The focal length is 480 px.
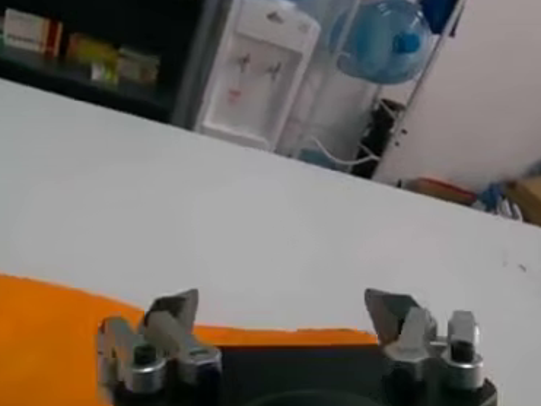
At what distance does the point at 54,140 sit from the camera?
1.575ft

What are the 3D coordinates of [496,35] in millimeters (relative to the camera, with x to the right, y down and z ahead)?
(921, -681, 1951)

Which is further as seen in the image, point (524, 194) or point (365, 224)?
point (524, 194)

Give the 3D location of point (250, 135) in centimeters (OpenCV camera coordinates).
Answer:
(-7.0, -23.1, 163.4)

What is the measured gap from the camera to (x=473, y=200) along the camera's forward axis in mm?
2277

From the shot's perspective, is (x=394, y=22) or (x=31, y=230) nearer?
(x=31, y=230)

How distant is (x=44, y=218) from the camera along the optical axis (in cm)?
37.6

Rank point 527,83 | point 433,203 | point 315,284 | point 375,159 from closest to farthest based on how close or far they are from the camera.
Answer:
point 315,284, point 433,203, point 375,159, point 527,83

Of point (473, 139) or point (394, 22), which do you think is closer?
point (394, 22)

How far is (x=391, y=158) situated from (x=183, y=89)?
98.9 cm

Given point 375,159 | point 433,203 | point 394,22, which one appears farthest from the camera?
point 375,159

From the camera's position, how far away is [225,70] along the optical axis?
58.91 inches

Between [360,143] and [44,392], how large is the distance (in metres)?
1.89

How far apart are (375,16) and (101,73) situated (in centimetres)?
91.1

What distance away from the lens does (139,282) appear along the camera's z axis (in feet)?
1.17

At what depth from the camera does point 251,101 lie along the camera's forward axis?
5.194 feet

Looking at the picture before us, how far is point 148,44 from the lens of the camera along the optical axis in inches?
67.71

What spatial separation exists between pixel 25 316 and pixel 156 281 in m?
0.10

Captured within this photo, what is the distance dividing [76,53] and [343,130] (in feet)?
3.57

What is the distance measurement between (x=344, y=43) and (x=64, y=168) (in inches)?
52.27

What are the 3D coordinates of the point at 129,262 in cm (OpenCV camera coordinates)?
(-10.9, 4.5, 37.0)

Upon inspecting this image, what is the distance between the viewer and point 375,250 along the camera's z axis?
0.53 meters

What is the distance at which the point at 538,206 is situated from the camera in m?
2.12
